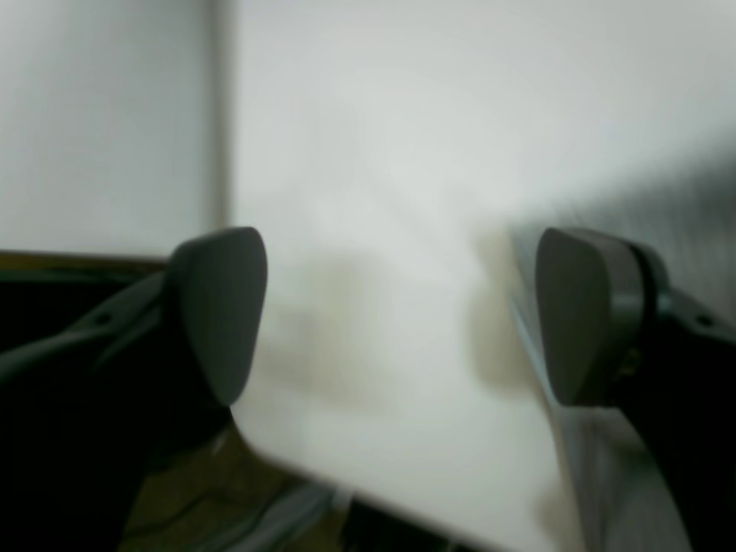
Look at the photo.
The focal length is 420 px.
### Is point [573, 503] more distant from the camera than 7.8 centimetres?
yep

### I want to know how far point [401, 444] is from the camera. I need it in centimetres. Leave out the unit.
24.1

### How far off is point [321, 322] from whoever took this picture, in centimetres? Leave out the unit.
28.4

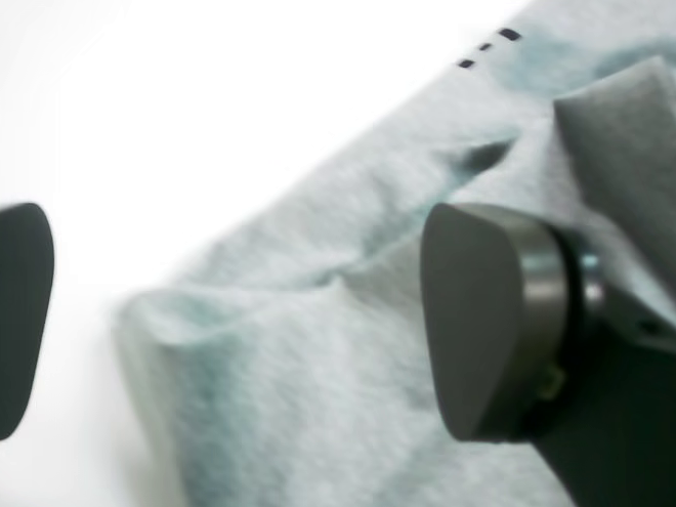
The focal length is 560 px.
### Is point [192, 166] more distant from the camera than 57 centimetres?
nope

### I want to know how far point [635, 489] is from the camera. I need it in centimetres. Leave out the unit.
7.2

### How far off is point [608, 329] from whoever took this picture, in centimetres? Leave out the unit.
7.5

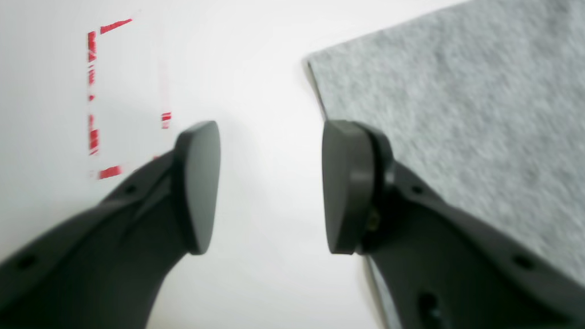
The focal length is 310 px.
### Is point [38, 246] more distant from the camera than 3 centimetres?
yep

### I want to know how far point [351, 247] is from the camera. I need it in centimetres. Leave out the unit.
9.5

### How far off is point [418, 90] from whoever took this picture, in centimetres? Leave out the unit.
19.8

